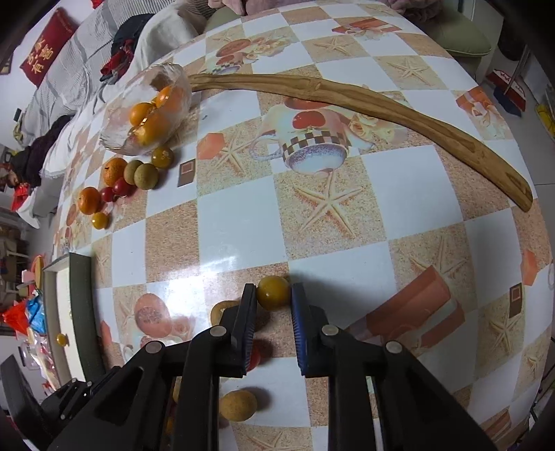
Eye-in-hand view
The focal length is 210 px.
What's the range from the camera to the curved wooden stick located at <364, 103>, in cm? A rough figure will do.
13
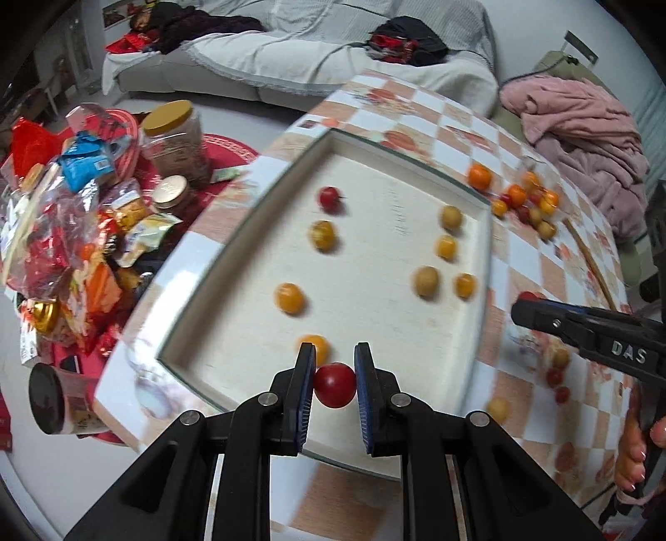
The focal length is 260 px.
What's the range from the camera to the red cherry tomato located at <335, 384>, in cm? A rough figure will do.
11
